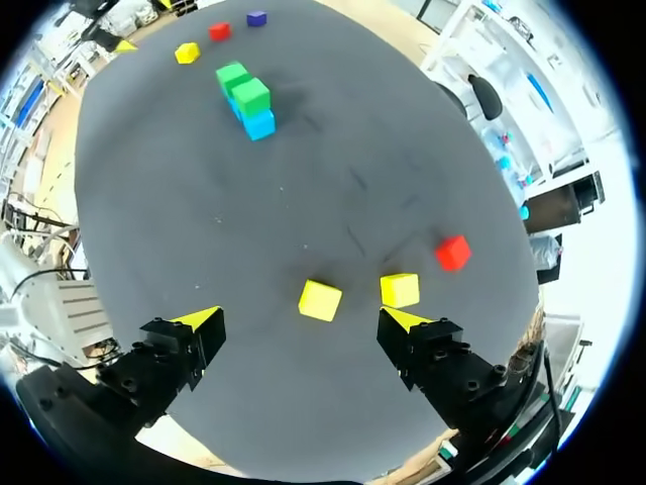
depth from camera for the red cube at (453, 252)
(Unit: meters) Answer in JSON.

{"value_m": 0.202}

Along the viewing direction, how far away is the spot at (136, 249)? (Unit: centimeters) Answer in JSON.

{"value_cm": 19.8}

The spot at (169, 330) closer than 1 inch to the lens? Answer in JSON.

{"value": false}

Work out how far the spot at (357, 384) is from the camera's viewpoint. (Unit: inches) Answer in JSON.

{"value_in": 8.0}

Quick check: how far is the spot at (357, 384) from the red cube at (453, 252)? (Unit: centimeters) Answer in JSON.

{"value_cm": 19.0}

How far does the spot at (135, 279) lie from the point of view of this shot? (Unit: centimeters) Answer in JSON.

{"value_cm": 19.3}

